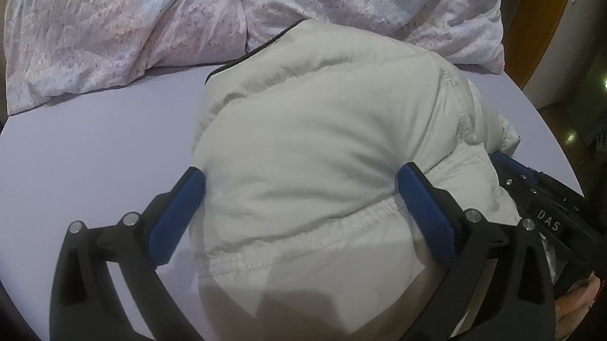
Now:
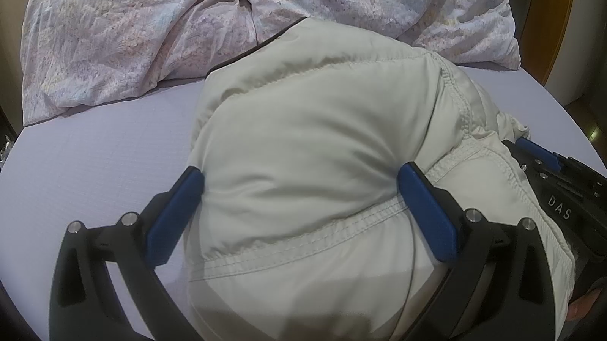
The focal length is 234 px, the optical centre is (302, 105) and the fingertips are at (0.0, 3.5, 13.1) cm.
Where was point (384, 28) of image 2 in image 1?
[375, 27]
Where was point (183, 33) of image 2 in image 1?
[173, 22]
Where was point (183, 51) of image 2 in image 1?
[172, 41]
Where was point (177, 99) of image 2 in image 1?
[166, 89]
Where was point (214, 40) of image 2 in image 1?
[205, 30]
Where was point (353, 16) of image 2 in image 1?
[346, 14]
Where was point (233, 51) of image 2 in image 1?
[223, 41]
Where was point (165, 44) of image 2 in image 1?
[154, 32]
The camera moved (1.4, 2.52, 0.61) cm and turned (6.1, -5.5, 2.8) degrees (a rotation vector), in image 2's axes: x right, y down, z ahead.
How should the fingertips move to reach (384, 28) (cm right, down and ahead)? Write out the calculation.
Match in image 1: (375, 27)
Lens distortion: small
Without the rotation = (375, 27) rotated by (-6.1, 5.5, -2.8) degrees = (394, 48)
Parallax in y = 48 − 28 = 20 px
Pixels from centre = 48 − 105 = -57 px
Depth = (focal length × move down − pixels from centre × move ahead) ÷ parallax = (234 × 2.52 − (-57) × 0.61) ÷ 20 = (589.68 − (-34.77)) ÷ 20 = 624.45 ÷ 20 = 31.2 cm
Right of the camera ≈ 11.9 cm
Down from the camera ≈ -11.1 cm
From the fingertips = (right, down, depth) − fingertips = (11.9, -11.1, 31.2) − (0.0, 3.5, 13.1) = (11.9, -14.6, 18.1) cm
Between the fingers? no
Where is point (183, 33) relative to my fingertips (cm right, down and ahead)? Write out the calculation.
Match in image 1: (173, 22)
Lens distortion: too large to triangulate
Estimated depth ≈ 27.8 cm
Right of the camera ≈ -16.2 cm
Down from the camera ≈ -9.8 cm
From the fingertips = (right, down, depth) − fingertips = (-16.2, -9.8, 27.8) − (0.0, 3.5, 13.1) = (-16.2, -13.3, 14.7) cm
Between the fingers? no
